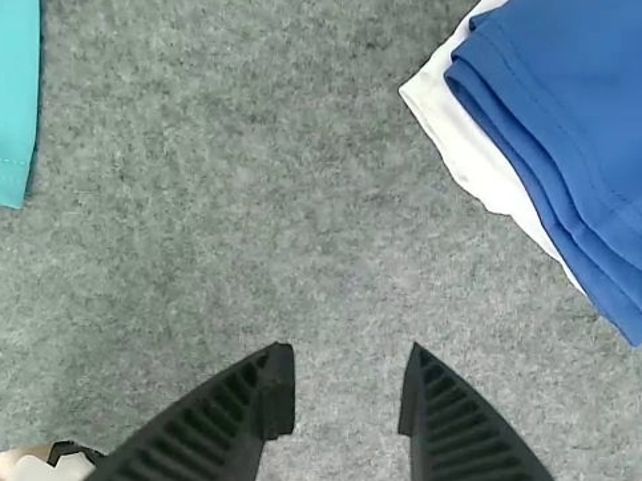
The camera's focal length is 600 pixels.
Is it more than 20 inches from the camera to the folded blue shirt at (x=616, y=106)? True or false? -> false
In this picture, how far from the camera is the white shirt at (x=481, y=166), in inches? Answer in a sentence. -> In this image, the depth of the white shirt at (x=481, y=166) is roughly 9.5 inches.
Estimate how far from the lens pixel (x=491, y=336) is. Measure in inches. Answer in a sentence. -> Pixel (x=491, y=336) has a depth from the camera of 11.0 inches.
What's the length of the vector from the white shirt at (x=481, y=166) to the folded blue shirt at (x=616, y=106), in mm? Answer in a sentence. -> The folded blue shirt at (x=616, y=106) lies at a distance from the white shirt at (x=481, y=166) of about 53 millimeters.
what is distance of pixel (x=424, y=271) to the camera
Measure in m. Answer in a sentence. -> The distance between the lens and pixel (x=424, y=271) is 0.267 meters.
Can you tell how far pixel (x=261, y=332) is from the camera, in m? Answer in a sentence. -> Pixel (x=261, y=332) appears at a camera distance of 0.261 meters.
